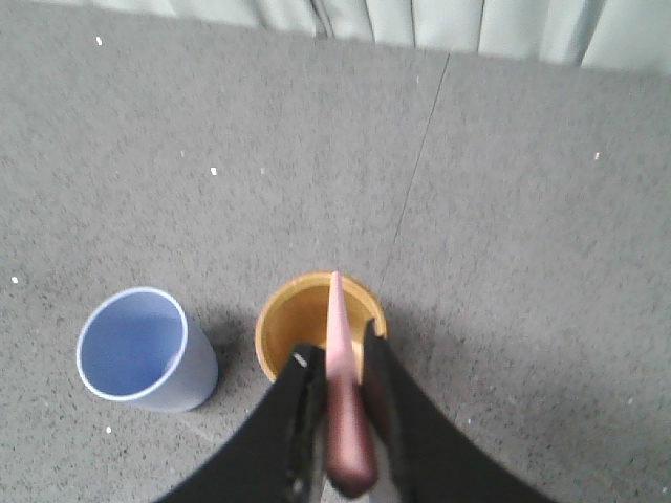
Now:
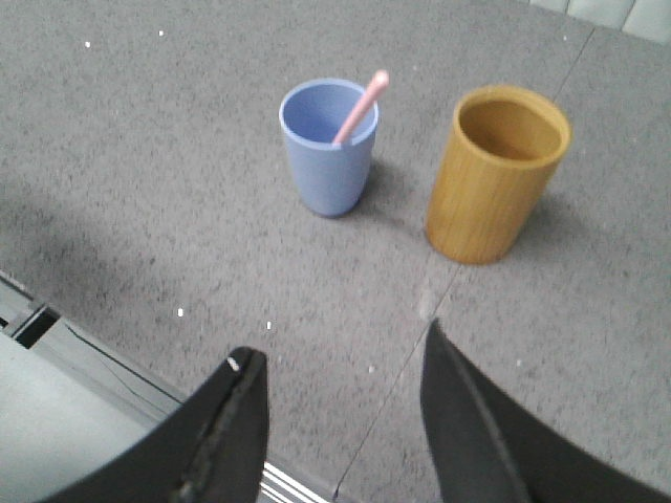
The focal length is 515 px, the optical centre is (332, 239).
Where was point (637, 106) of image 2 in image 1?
[504, 158]
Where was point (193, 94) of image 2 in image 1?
[24, 278]
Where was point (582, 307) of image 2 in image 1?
hidden
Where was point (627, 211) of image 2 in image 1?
[505, 309]
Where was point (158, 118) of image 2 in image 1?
out of view
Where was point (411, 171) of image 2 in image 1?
hidden
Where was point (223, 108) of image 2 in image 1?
[59, 287]
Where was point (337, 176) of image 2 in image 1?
[165, 406]
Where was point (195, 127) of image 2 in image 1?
[32, 323]
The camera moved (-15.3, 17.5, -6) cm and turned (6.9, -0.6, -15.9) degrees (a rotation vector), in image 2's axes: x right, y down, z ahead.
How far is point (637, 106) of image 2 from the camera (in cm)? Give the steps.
Same point in image 1: (504, 158)
Lens distortion: small
Corrected for the turn = (504, 158) rotated by (-6.9, 0.6, 15.9) degrees = (516, 270)
Shift in y = 270 − 106 = 164 px
Pixels from centre = 270 − 239 = 31 px
Depth = (focal length × move down − pixels from centre × move ahead) ÷ shift = (515 × 17.5 − 31 × (-6)) ÷ 164 = (9012.5 − (-186)) ÷ 164 = 9198.5 ÷ 164 = 56.1 cm
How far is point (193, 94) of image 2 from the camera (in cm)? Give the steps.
Same point in image 1: (24, 278)
Lens distortion: small
Corrected for the turn = (24, 278) rotated by (-6.9, 0.6, 15.9) degrees = (22, 254)
Shift in x = 22 − 193 = -171 px
Pixels from centre = 22 − 332 = -310 px
Depth = (focal length × move right − pixels from centre × move ahead) ÷ shift = (515 × (-15.3) − (-310) × (-6)) ÷ (-171) = (-7879.5 − 1860) ÷ (-171) = -9739.5 ÷ (-171) = 57.0 cm
